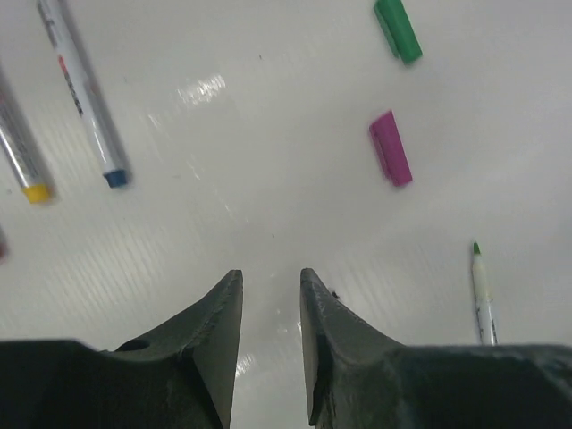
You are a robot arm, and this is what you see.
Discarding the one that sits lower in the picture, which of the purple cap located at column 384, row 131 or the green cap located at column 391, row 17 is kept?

the green cap

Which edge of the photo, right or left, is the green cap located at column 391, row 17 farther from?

left

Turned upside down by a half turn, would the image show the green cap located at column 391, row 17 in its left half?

yes

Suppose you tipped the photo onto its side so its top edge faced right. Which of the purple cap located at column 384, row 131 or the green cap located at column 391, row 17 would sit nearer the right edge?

the green cap

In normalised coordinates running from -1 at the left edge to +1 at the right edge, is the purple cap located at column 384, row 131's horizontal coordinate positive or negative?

positive

